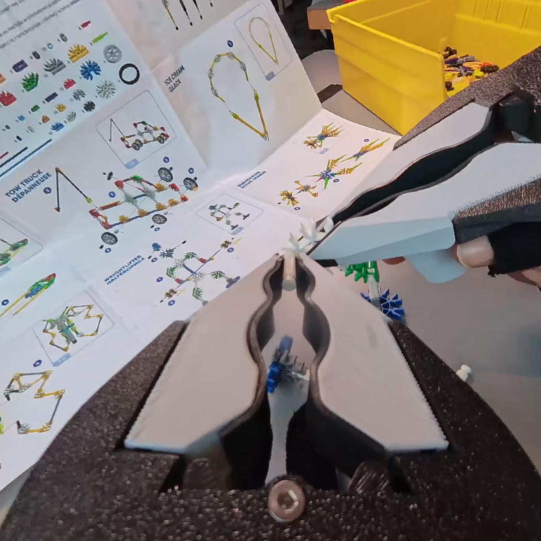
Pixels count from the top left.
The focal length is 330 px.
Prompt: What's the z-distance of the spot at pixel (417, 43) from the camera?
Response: It's roughly 52.4 cm from the lens.

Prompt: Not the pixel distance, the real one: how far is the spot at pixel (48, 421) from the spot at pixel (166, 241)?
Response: It's about 19.5 cm.

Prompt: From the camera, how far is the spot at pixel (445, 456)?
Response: Looks like 5.8 cm.

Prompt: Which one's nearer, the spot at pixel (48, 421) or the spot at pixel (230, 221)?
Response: The closer one is the spot at pixel (48, 421).

